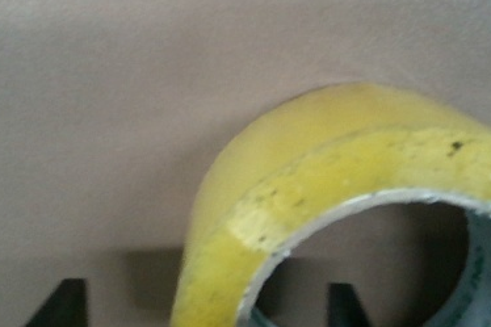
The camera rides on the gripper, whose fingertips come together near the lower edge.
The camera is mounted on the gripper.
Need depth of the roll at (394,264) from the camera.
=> 0.164 m
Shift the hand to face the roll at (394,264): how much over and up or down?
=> right 0.060 m, up 0.018 m
